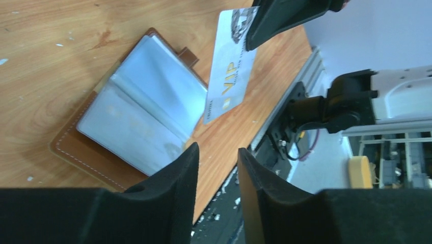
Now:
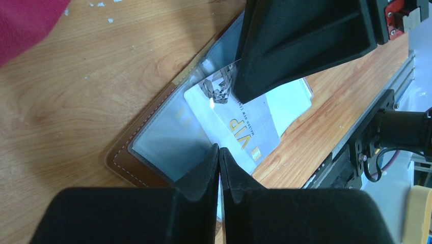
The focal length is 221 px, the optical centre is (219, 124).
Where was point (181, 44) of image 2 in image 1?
[69, 87]
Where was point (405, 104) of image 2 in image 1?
[320, 90]
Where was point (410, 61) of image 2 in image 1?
[316, 54]
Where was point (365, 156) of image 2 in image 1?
[284, 142]
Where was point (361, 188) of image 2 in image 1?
[292, 169]
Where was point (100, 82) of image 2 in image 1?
out of view
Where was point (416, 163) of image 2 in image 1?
[351, 137]
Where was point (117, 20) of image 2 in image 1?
[1, 80]
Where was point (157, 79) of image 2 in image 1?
[51, 118]
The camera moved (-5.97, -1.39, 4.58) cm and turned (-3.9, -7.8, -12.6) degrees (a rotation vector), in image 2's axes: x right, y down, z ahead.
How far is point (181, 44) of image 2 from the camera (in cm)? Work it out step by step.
Match in image 1: (69, 87)
Lens distortion: small
Corrected for the turn = (69, 87) rotated by (3.9, 7.8, 12.6) degrees = (119, 48)
Disparity in x = 119 - 181 = -62 px
Pixels from centre = 119 - 219 = -100 px
Depth = (focal length * move right - pixels from centre * move ahead) / disparity = (221 * (-5.97) - (-100) * 4.58) / (-62) = (-1319.37 - (-458)) / (-62) = -861.37 / (-62) = 13.9 cm
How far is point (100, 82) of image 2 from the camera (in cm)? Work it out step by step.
Match in image 1: out of view, so can't triangulate
Depth ≈ 10.8 cm
